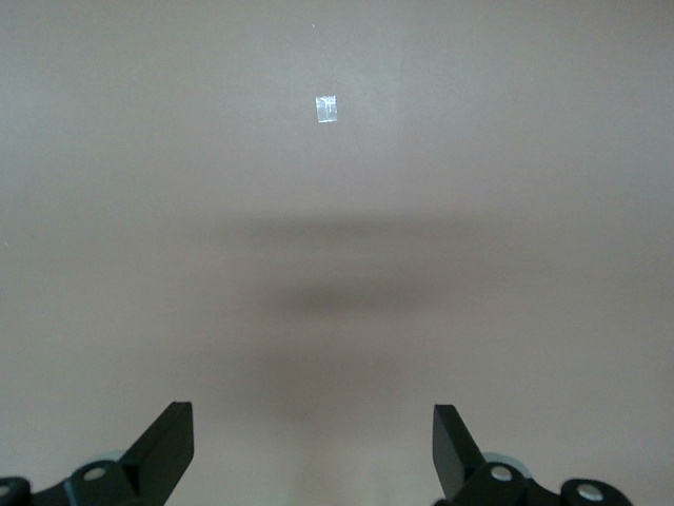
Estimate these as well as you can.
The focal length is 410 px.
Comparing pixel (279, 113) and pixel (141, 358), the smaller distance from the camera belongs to pixel (279, 113).
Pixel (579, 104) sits 48.6 centimeters from the camera.
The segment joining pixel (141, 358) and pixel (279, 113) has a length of 40.9 centimeters.
